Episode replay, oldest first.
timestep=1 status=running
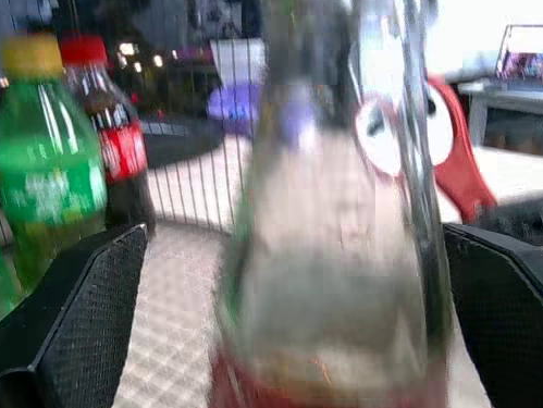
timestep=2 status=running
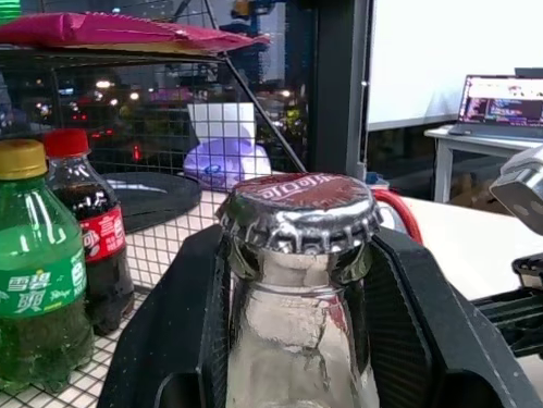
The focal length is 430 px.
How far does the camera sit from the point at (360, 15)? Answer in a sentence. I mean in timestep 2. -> Relative to the camera, the point at (360, 15) sits at a depth of 49.9 inches.
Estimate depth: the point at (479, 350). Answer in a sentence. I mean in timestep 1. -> The picture puts the point at (479, 350) at a depth of 3.3 inches.
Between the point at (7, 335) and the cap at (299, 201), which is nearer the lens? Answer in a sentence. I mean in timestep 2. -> The nearer to the camera, of the cap at (299, 201) and the point at (7, 335), is the cap at (299, 201).
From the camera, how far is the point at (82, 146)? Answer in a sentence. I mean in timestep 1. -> The distance from the camera to the point at (82, 146) comes out to 9.4 inches.
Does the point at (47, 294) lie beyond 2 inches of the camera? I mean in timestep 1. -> Yes
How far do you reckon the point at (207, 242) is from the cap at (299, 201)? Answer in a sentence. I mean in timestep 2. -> As the crow flies, the point at (207, 242) to the cap at (299, 201) is 0.9 inches.
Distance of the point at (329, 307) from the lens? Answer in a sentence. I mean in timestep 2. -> The depth at the point at (329, 307) is 3.0 inches.
